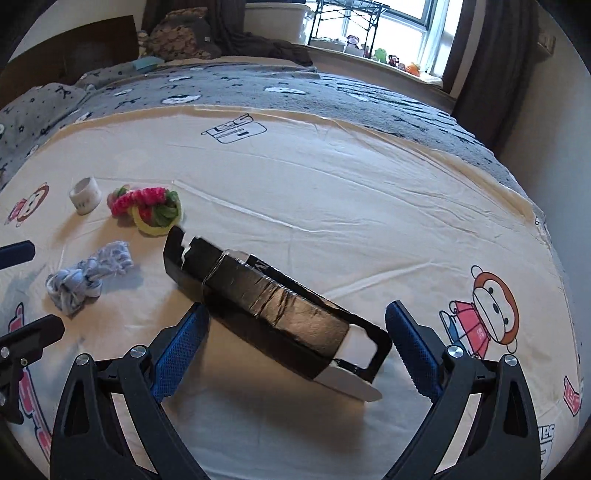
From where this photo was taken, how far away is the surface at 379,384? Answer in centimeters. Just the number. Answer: 10.4
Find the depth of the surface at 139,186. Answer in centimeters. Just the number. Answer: 18.3
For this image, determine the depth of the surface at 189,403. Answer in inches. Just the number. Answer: 3.4
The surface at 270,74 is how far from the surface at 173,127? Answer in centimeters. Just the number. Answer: 44.7
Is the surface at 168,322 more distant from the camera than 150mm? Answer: No.
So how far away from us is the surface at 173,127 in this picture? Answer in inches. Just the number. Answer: 10.7
